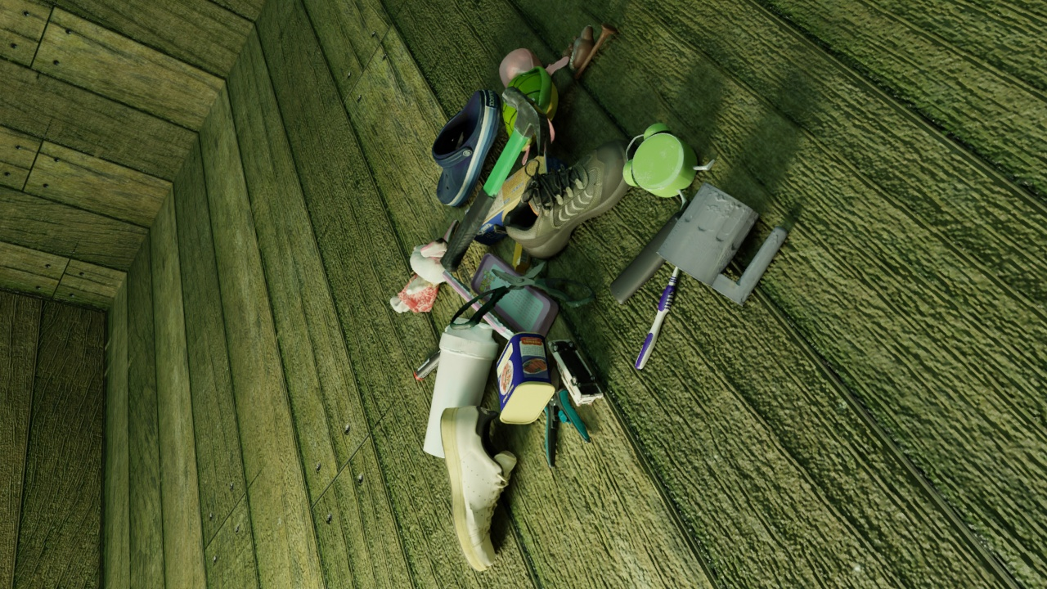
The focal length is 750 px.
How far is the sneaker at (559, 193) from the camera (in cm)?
111.2
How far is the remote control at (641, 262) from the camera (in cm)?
102.3
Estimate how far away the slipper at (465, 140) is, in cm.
134.0
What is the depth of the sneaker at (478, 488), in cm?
112.0
